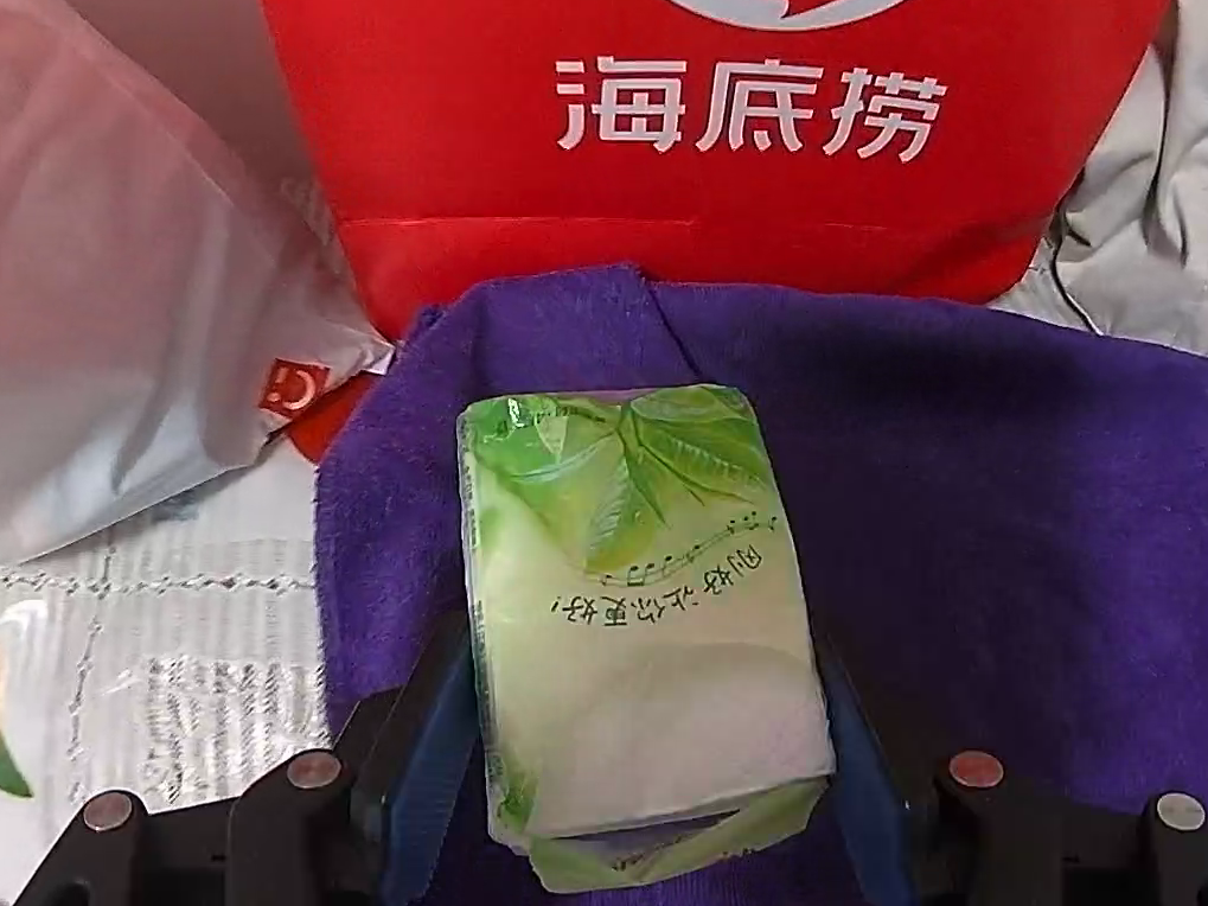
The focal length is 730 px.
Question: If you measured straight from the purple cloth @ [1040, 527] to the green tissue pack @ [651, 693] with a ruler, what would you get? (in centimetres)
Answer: Roughly 16.5 centimetres

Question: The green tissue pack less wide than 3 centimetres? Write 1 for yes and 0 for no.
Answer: 0

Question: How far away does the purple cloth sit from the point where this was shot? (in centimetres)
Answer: Roughly 20.6 centimetres

